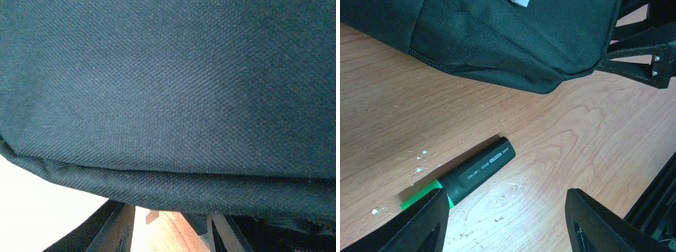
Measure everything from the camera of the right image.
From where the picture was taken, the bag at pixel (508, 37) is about 121 millimeters away.
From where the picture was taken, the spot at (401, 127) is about 168 millimeters away.
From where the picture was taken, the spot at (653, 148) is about 322 millimeters away.
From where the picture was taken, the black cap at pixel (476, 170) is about 178 millimeters away.
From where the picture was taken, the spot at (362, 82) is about 159 millimeters away.
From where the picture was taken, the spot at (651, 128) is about 325 millimeters away.
